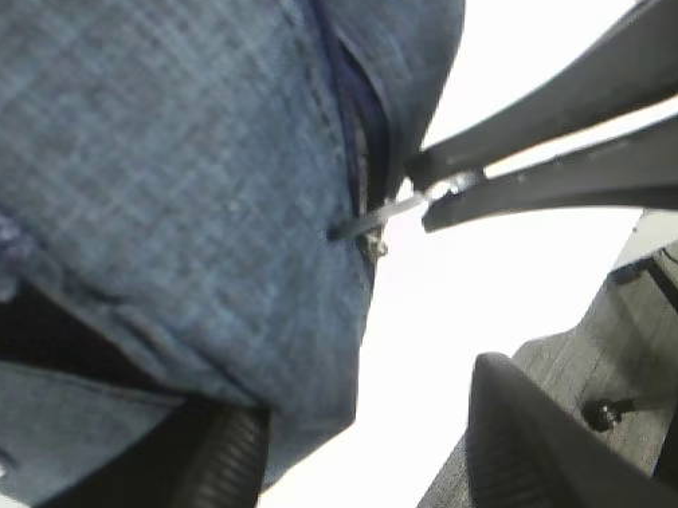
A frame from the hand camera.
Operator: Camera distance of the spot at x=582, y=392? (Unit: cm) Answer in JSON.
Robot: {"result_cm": 144.7}
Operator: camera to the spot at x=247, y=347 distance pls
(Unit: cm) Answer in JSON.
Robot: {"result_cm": 9.2}
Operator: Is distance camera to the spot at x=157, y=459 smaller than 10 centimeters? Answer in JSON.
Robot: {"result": true}
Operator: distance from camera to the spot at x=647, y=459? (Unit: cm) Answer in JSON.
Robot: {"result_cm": 146.0}
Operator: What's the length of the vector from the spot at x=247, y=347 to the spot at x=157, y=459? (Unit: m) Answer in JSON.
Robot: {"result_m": 0.018}
